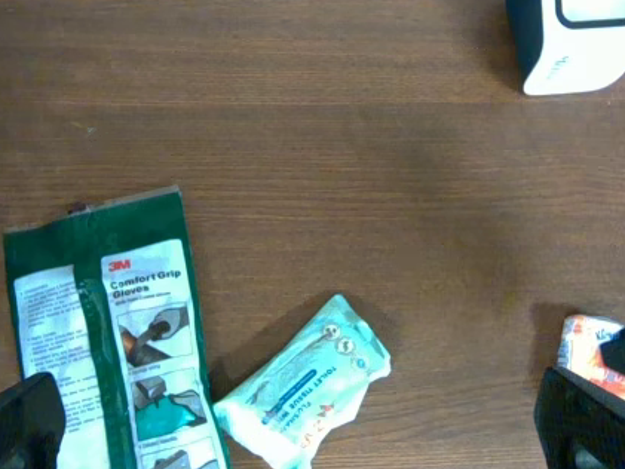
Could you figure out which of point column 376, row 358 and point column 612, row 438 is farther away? point column 376, row 358
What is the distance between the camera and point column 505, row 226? ~0.402 m
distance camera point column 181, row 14 ~0.427 m
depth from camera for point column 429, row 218 ~0.398 m
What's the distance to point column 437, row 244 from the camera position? ~0.393 m
